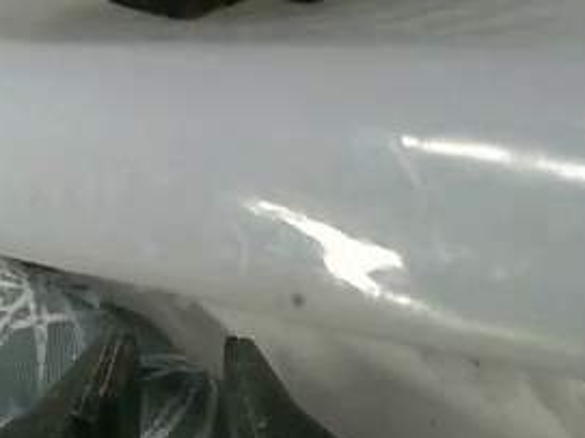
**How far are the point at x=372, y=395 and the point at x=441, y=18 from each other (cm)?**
Around 7.1 cm.

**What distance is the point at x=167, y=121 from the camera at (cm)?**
I'd say 5.3 cm.

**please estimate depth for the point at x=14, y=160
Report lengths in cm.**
6.2 cm from the camera.

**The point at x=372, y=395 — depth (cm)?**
Estimated at 16.5 cm.

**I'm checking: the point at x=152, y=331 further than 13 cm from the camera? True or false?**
True

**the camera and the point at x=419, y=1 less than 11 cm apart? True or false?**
False

